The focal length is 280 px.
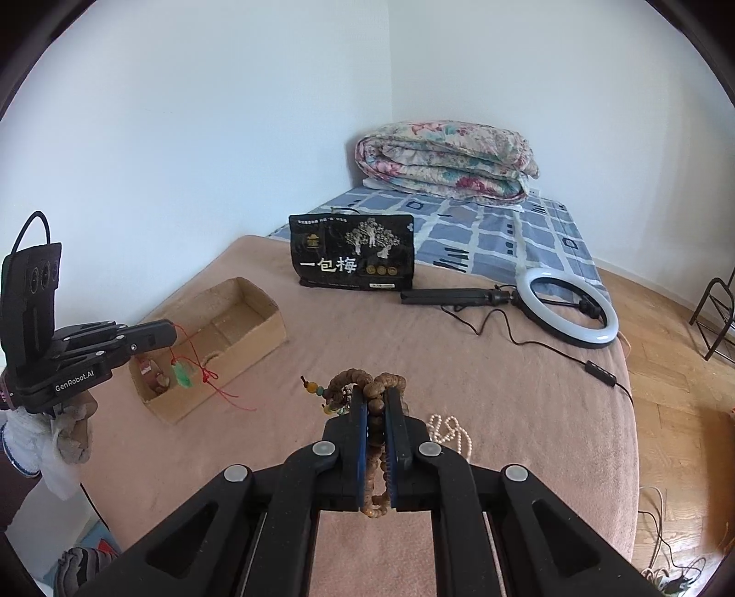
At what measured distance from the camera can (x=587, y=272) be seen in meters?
0.641

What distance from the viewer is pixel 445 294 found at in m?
0.496

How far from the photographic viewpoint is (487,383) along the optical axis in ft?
1.224

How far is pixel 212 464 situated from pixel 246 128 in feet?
2.662

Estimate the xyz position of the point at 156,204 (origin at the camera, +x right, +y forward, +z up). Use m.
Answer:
(-0.491, 0.473, 0.264)

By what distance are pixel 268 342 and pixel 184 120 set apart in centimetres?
58.2

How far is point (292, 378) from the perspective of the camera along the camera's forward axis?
39.5 cm

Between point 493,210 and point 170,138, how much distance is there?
1089 mm

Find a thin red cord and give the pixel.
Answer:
(198, 363)

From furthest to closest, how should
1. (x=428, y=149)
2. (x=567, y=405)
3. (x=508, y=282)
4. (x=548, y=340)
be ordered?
1. (x=428, y=149)
2. (x=508, y=282)
3. (x=548, y=340)
4. (x=567, y=405)

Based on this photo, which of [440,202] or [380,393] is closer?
[380,393]

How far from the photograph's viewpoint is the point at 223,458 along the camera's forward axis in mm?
294

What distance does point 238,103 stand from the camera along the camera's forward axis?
545 millimetres

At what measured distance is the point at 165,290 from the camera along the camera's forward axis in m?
0.568

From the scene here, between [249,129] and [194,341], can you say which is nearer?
[194,341]

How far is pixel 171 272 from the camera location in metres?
0.571

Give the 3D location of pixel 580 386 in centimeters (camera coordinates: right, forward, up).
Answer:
(33.4, 34.7, -10.7)

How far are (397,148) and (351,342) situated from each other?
930mm
